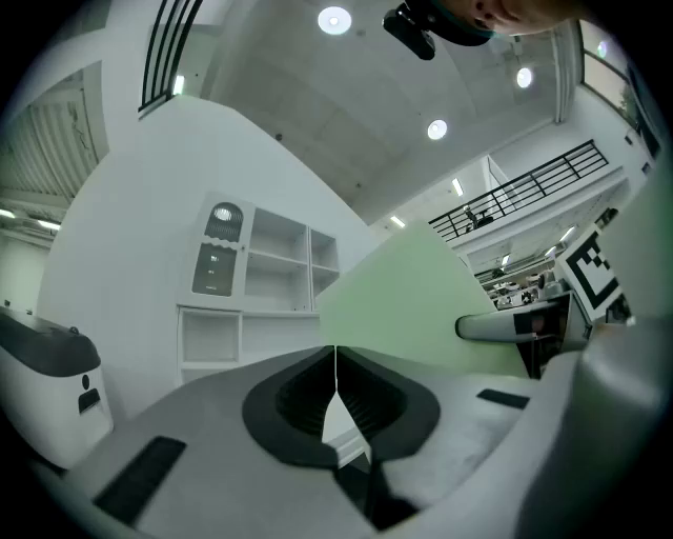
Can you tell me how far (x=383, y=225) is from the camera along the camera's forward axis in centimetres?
584.3

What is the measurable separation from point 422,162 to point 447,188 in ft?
4.194

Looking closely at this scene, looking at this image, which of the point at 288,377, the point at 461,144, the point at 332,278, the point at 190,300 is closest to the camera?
the point at 288,377

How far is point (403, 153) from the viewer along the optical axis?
4.580 metres

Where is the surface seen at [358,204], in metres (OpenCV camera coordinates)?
(0.834, -2.520, 5.924)

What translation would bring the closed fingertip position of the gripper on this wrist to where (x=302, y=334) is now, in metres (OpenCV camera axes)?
(-0.258, 0.422, 0.986)

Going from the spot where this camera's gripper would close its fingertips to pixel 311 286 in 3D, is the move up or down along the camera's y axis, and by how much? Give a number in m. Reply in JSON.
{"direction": "down", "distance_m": 0.060}

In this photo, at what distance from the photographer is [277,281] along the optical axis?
1.094 m

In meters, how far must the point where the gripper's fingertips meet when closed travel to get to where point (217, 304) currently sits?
0.734

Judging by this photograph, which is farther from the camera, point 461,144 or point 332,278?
point 461,144

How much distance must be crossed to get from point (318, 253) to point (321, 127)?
433.9 cm

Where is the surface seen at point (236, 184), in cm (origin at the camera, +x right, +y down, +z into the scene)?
(-84.5, -71.0, 111.3)

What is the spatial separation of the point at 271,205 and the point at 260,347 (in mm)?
1145

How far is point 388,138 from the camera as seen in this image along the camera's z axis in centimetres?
395.7

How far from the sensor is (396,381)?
0.199 ft

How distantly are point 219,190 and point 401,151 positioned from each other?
5.604 m

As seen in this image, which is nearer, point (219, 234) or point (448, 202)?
point (219, 234)

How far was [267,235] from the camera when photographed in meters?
1.155

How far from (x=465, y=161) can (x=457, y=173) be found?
50.8cm

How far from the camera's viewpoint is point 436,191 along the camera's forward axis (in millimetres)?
4638

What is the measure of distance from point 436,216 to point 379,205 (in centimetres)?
217.0

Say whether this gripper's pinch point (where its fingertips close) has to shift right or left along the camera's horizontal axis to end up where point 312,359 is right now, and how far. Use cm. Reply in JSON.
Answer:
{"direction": "left", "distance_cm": 2.2}

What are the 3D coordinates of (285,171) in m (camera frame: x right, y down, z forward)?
(-0.579, -1.111, 1.587)

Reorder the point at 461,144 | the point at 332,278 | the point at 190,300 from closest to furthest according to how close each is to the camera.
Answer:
the point at 190,300 < the point at 332,278 < the point at 461,144

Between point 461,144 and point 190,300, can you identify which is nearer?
point 190,300

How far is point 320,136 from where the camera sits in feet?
12.337

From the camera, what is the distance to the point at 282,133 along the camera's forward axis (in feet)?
11.127
